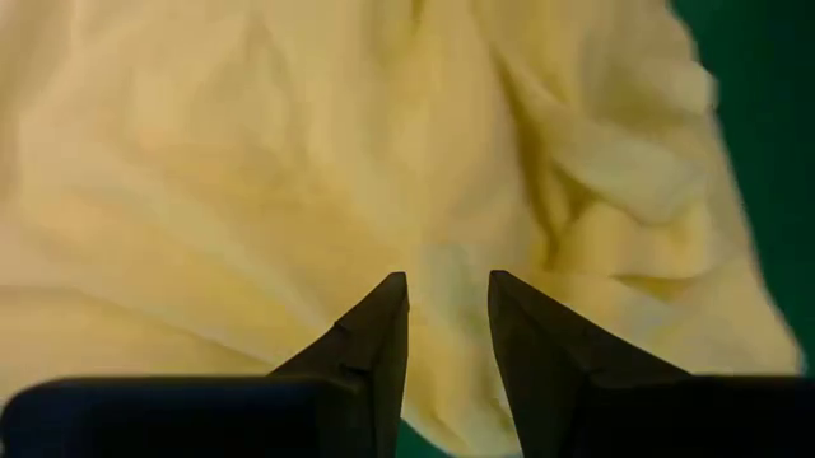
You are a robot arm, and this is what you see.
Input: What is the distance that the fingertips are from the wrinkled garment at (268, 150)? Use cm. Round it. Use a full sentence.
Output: The distance from the fingertips to the wrinkled garment is 12 centimetres.
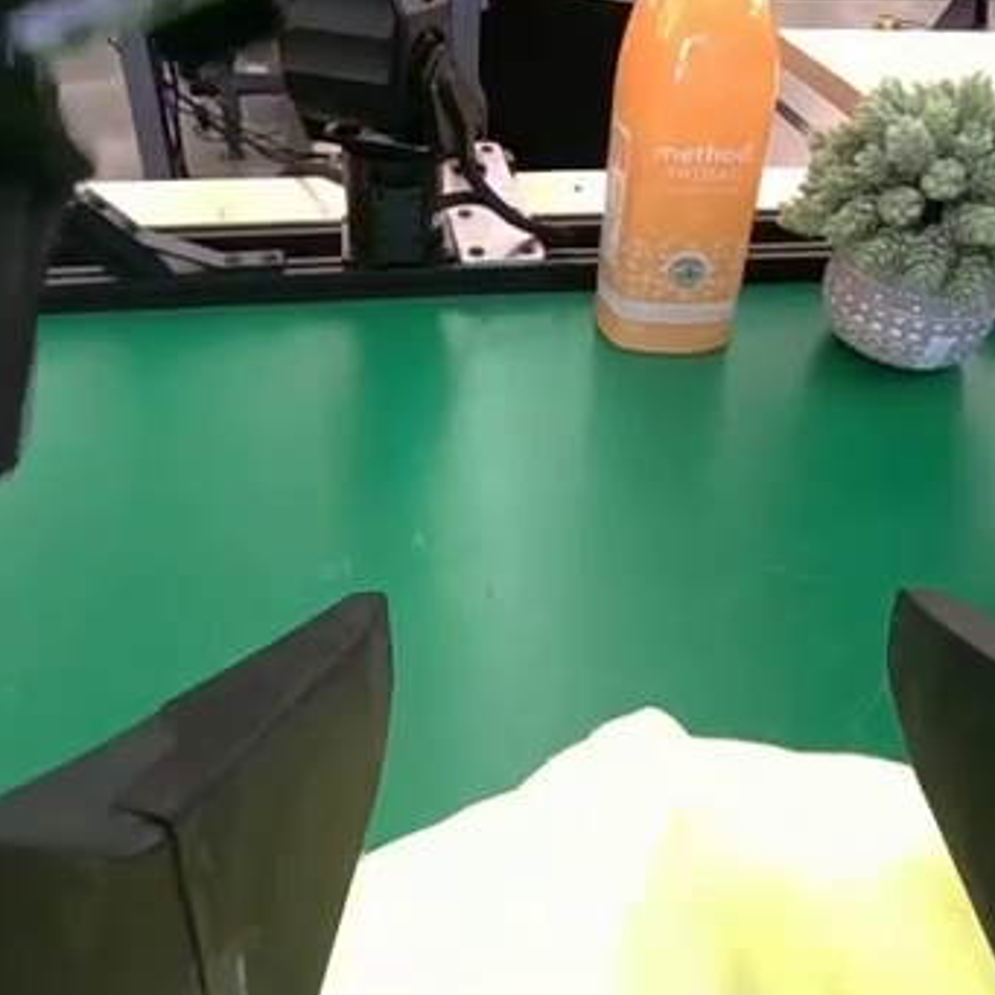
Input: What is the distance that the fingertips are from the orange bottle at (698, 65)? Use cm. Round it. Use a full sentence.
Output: The distance from the fingertips to the orange bottle is 39 centimetres.
